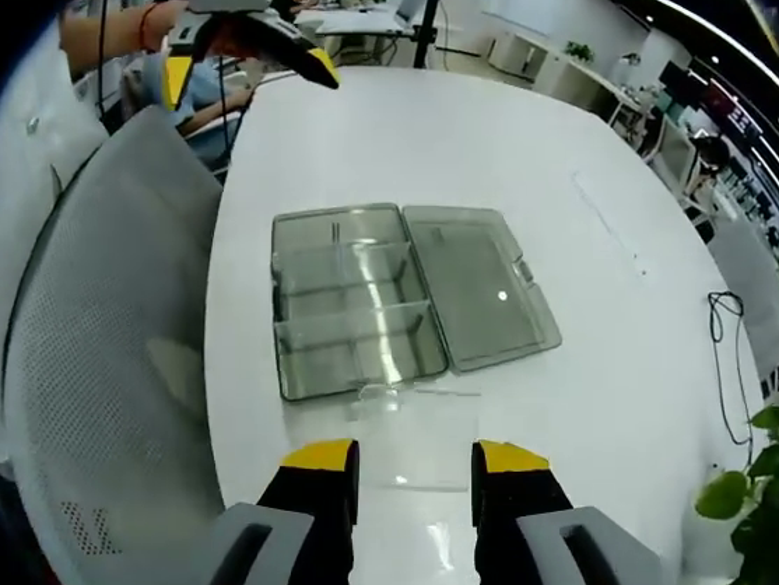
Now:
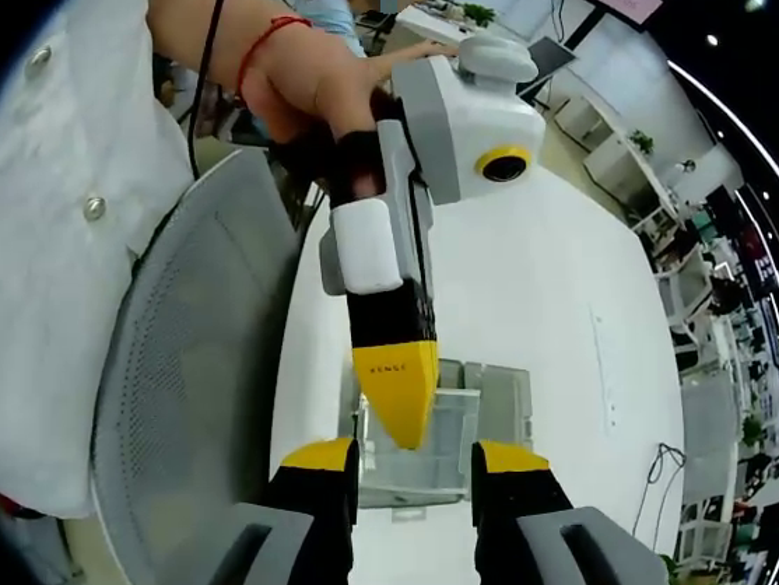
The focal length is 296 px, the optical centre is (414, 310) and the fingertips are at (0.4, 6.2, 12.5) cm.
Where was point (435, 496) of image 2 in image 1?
[416, 374]
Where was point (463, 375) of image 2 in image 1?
[405, 223]
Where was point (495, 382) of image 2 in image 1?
[463, 240]
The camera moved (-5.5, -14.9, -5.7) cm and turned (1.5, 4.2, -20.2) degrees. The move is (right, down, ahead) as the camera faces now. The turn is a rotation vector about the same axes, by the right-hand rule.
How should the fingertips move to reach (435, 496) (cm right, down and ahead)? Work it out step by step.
Same point in image 1: (416, 374)
Lens distortion: too large to triangulate
Depth by eye ≈ 26.9 cm
Right of the camera ≈ 2.2 cm
Down from the camera ≈ 19.7 cm
Offset = (right, down, depth) − fingertips = (2.2, 19.7, 26.9) − (0.4, 6.2, 12.5) = (1.8, 13.5, 14.4) cm
Between the fingers? no
